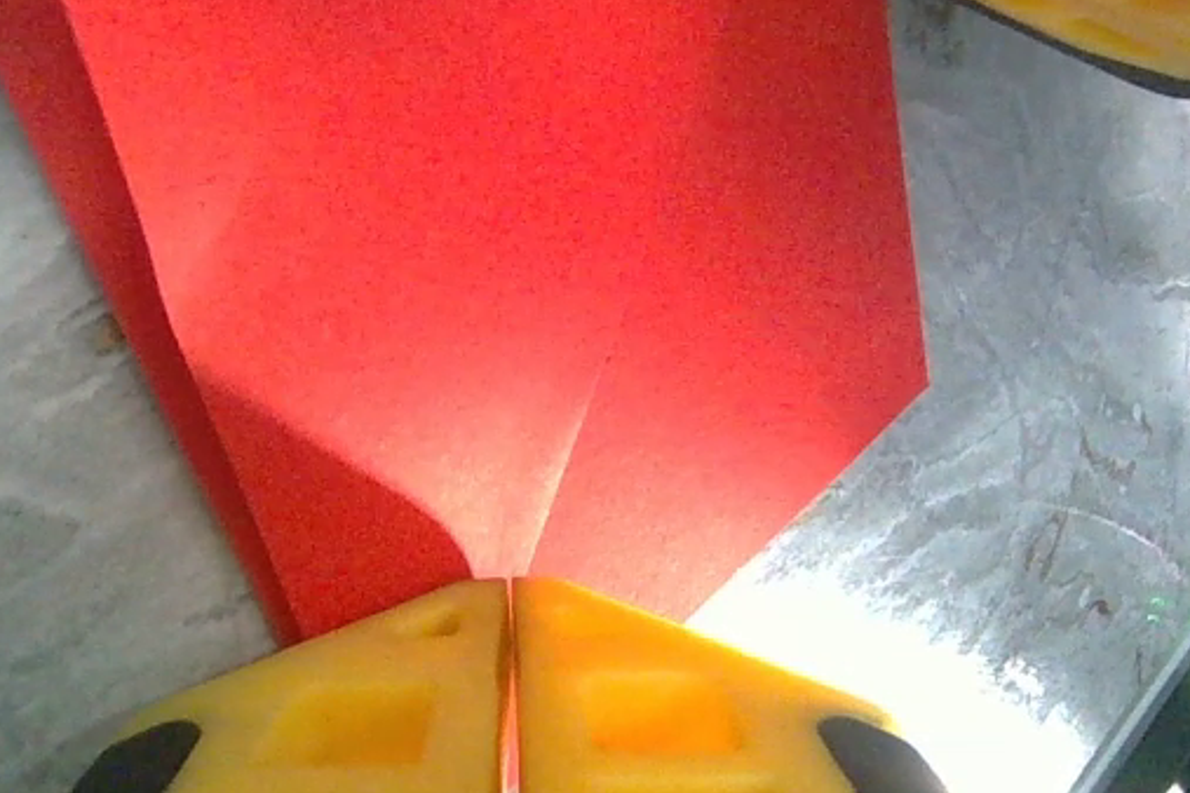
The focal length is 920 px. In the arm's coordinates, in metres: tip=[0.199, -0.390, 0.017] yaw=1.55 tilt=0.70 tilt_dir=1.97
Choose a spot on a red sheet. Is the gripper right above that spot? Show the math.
Red sheet: pixel (496, 111)
Spot straight below the gripper: (493, 622)
Error right in the picture: about 0.000 m
Error up in the picture: about 0.052 m
Picture right, in the arm's axes = (cos(yaw), sin(yaw)) = (cos(1.55), sin(1.55)) = (0.021, 1.000)
Picture up, in the arm's axes = (-sin(yaw), cos(yaw)) = (-1.000, 0.021)
Move = error right * picture right + error up * picture up = 0.000 * (0.021, 1.000) + 0.052 * (-1.000, 0.021) = (-0.052, 0.001) m
Target = tip + move = (0.199, -0.390) + (-0.052, 0.001) = (0.147, -0.389) m
Length of the move = sqrt((-0.052)^2 + 0.001^2) = 0.052 m
Lined up (within 0.02 m)? 0.052 >= 0.02, so no
